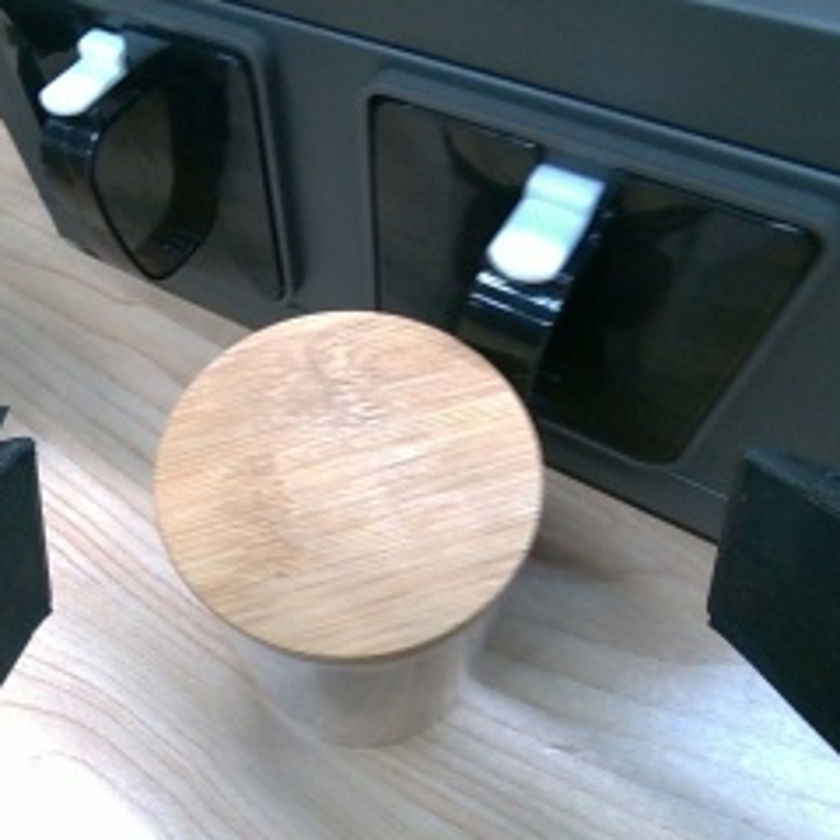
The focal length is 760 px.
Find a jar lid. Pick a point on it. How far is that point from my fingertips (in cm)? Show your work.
Where the fingertips would meet: pixel (368, 465), depth ≈ 11.2 cm
Jar lid: pixel (348, 477), depth ≈ 13.3 cm
Ahead = object depth - fingertip depth = 13.3 - 11.2 = 2.1 cm
Right of the fingertips ≈ -0.2 cm
Down from the fingertips ≈ 0.3 cm
Distance = √(ahead² + right² + down²) = √(2.1² + (-0.2)² + 0.3²) = 2.1 cm
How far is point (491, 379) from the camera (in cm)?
13.9
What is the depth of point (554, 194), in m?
0.131
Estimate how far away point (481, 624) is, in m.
0.129
